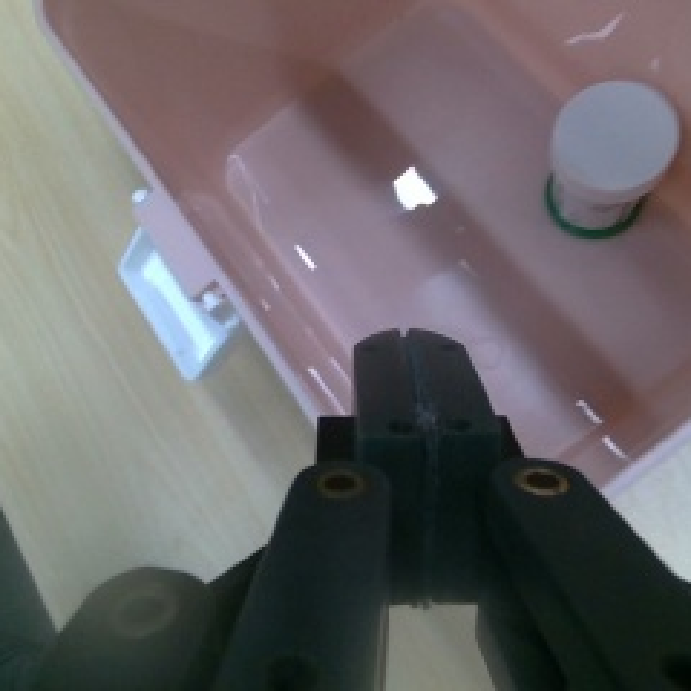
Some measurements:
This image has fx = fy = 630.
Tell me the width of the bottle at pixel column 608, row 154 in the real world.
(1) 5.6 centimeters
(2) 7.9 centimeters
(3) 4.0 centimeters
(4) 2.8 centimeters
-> (3)
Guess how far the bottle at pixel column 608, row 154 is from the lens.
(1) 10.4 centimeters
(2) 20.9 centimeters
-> (2)
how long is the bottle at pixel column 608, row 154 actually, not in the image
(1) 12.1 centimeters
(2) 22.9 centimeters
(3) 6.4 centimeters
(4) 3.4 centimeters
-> (3)
